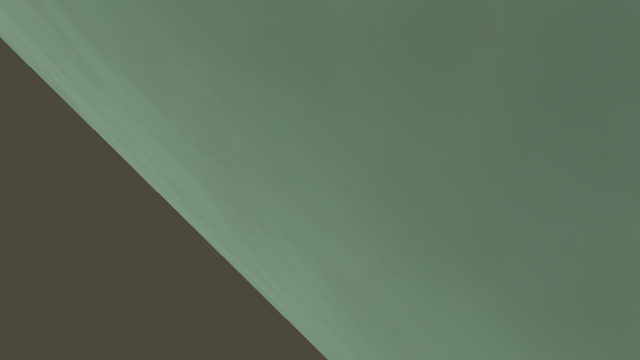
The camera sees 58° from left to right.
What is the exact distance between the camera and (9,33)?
6.726ft

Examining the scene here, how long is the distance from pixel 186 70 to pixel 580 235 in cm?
49.9

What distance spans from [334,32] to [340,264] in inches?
20.30

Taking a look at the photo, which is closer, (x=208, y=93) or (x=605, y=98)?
(x=605, y=98)

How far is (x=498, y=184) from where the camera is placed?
1.152 feet

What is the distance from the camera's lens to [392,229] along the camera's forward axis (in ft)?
1.819

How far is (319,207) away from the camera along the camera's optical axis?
0.691 m

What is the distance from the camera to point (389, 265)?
2.135 ft

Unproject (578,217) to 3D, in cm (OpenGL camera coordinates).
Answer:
(14.2, -2.1, -31.5)

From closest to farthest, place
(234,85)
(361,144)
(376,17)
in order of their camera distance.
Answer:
(376,17) → (361,144) → (234,85)

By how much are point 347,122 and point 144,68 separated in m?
0.498

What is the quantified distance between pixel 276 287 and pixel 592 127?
146.7 centimetres

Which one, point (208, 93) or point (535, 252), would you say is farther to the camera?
point (208, 93)

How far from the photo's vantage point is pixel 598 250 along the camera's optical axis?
0.324 meters

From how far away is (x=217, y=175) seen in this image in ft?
3.421

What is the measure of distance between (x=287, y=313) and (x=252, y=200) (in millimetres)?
1118

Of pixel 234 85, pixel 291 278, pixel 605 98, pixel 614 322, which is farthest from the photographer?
pixel 291 278

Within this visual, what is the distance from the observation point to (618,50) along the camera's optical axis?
0.217m

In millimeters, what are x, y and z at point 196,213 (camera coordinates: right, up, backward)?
(-390, -106, -1809)

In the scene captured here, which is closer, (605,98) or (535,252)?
(605,98)

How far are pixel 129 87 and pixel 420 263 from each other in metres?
0.708

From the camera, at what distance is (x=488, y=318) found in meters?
0.537

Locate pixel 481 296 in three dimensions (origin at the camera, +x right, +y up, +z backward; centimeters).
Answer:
(14.4, -10.4, -50.9)
